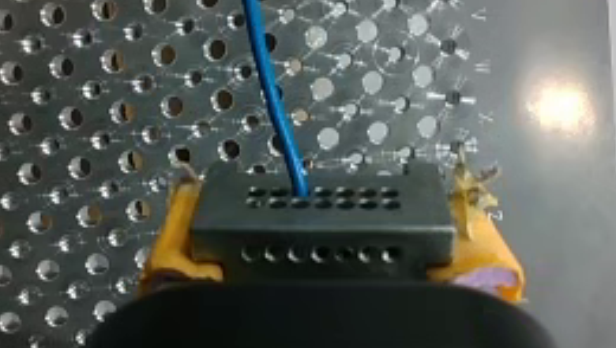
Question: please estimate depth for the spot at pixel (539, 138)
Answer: Maybe 11.6 inches.

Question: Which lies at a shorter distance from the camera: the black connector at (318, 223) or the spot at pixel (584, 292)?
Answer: The black connector at (318, 223) sits closer.

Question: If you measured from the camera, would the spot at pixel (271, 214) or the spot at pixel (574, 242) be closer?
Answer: The spot at pixel (271, 214) is closer to the camera.

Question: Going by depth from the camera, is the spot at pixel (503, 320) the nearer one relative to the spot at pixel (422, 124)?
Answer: Yes

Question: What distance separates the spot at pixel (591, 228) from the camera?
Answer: 11.8 inches or so.

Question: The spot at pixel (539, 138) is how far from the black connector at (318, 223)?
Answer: ~8.1 inches

